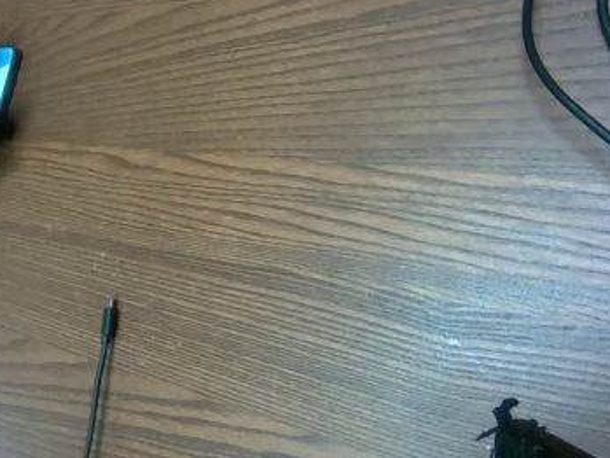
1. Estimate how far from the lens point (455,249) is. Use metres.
About 0.326 m.
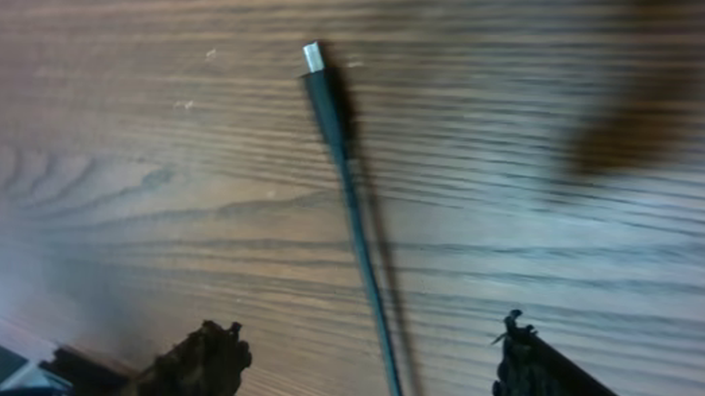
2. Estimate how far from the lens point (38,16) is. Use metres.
About 0.166 m.
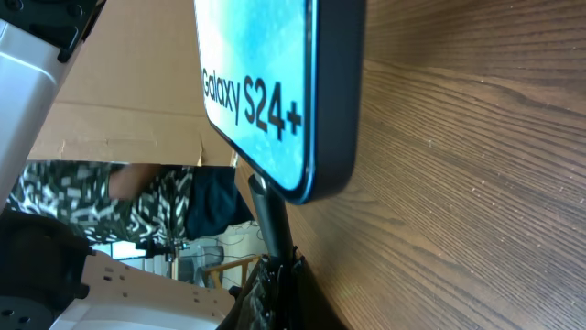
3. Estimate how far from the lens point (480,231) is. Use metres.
About 0.258 m.
